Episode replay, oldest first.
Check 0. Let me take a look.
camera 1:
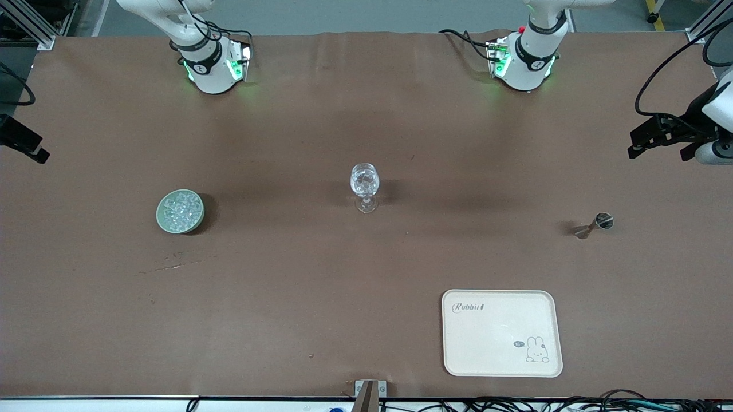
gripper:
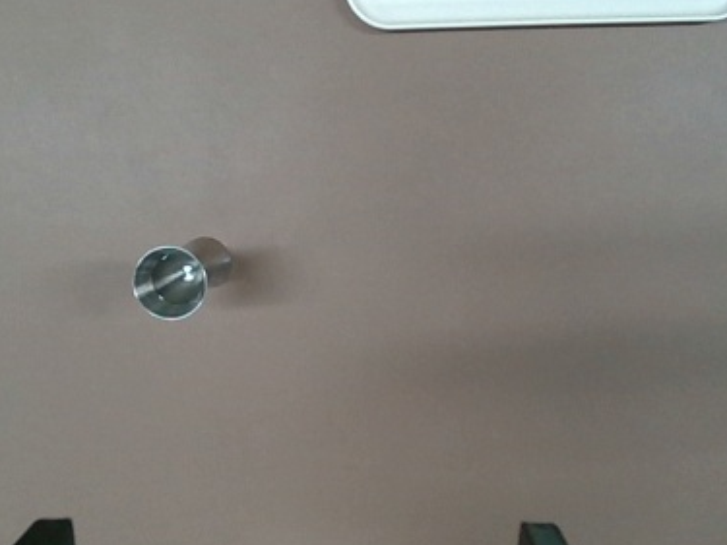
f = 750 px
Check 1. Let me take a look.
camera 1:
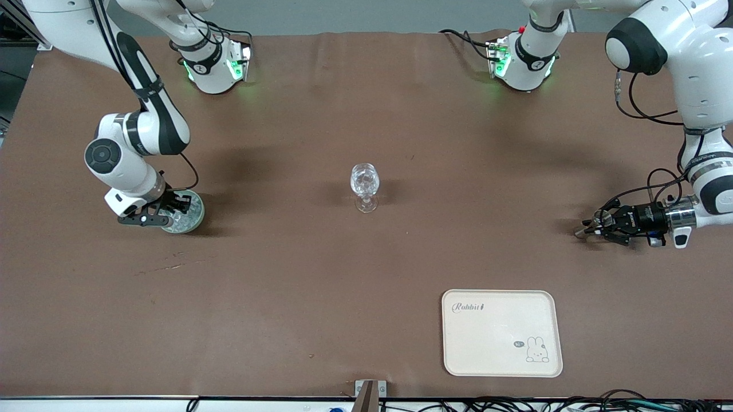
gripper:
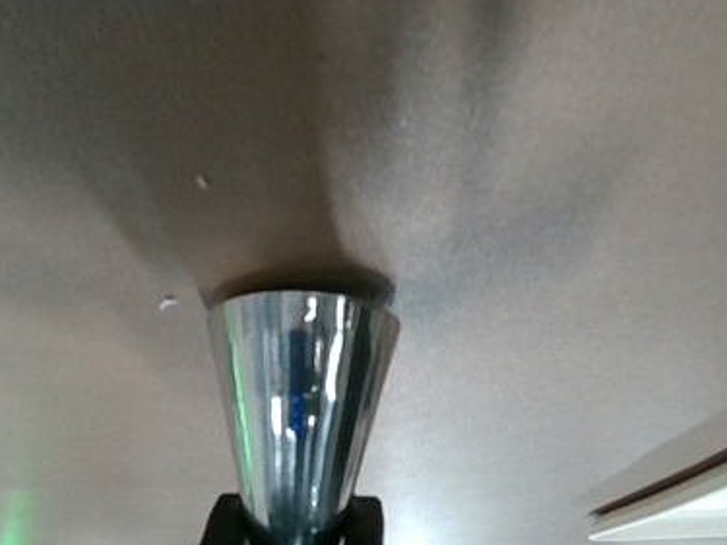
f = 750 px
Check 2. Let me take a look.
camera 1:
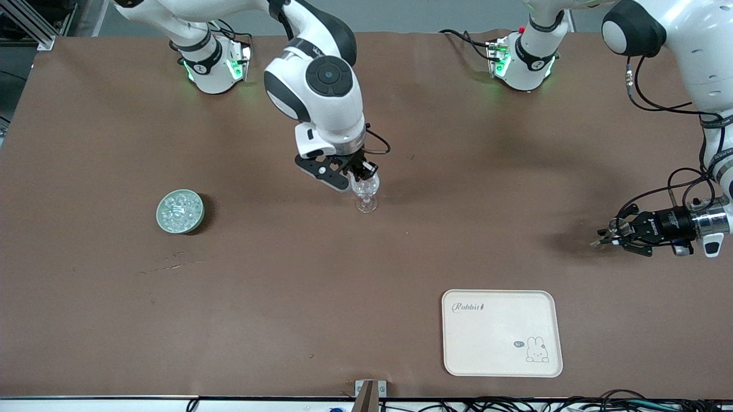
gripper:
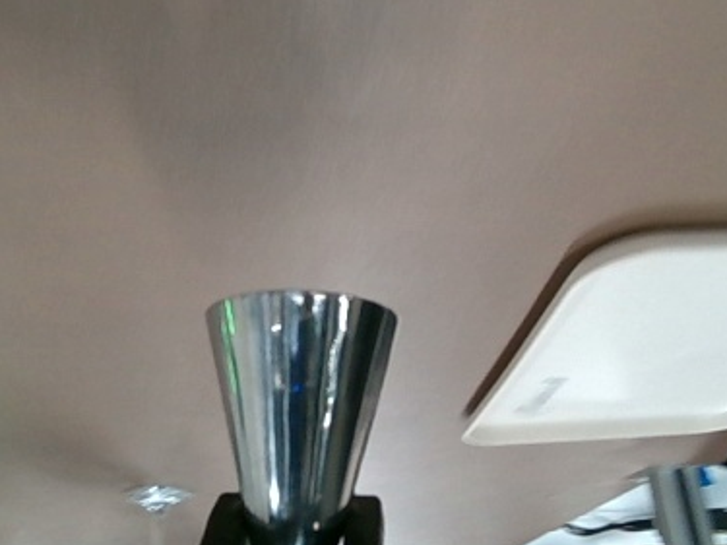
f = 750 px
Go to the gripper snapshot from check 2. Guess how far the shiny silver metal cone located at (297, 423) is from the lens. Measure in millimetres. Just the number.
139
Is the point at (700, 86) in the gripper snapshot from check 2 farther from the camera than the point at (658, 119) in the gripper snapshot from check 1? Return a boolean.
true
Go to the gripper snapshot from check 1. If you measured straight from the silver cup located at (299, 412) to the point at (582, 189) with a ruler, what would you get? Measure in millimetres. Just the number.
65
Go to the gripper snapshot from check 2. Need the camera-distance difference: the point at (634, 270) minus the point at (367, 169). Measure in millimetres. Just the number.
72
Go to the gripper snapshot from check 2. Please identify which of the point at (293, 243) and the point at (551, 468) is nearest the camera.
point at (293, 243)
